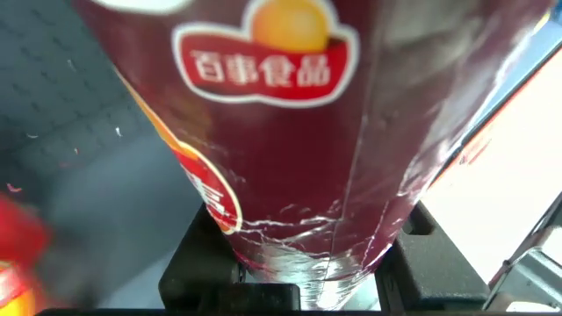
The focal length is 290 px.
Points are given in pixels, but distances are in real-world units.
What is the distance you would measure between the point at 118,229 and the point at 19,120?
13.1cm

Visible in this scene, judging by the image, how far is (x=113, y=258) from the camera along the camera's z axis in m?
0.281

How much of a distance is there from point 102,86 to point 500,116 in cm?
52.7

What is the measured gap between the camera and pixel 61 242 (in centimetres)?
28.6

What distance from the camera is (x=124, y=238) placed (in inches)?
11.52

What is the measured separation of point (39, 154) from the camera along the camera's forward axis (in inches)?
11.56

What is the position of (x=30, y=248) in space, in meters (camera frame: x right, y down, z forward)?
(-0.225, 0.077, 0.263)

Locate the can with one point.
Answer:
(299, 132)

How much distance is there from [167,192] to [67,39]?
16.7cm

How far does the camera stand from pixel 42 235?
0.281 meters

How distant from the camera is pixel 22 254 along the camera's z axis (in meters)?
0.253

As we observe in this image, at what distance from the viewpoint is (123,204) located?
31.4 centimetres

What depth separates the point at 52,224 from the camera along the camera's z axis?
0.296 meters

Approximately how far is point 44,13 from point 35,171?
16.5cm

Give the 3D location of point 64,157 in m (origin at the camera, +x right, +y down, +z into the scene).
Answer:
(-0.233, -0.006, 0.314)
